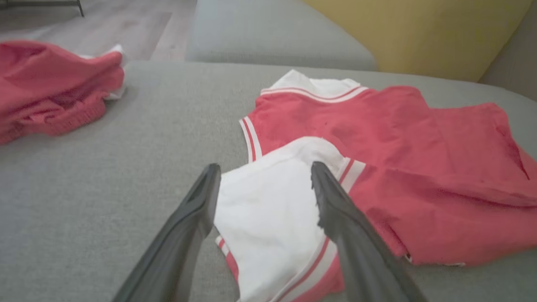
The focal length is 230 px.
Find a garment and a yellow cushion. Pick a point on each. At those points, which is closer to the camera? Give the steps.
Garment: at (37, 91), depth ≈ 21.8 cm
Yellow cushion: at (434, 19), depth ≈ 57.1 cm
Depths: 21.8 < 57.1
Closer: garment
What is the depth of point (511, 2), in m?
0.54
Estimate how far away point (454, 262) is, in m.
0.17
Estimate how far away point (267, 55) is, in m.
0.60
